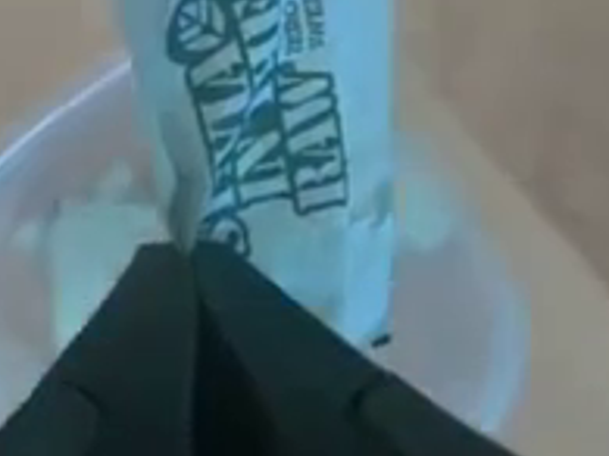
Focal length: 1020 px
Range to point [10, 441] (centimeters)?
6.3 centimeters
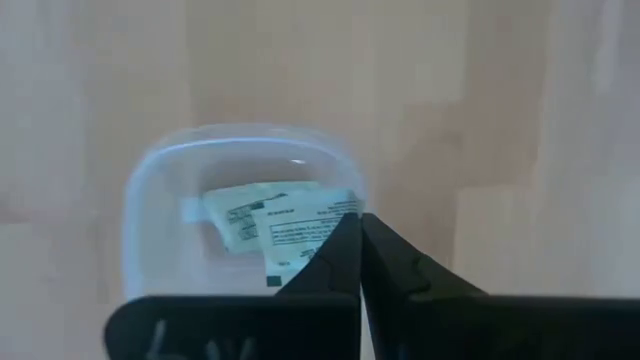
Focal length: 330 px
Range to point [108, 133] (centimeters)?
14.7 centimeters
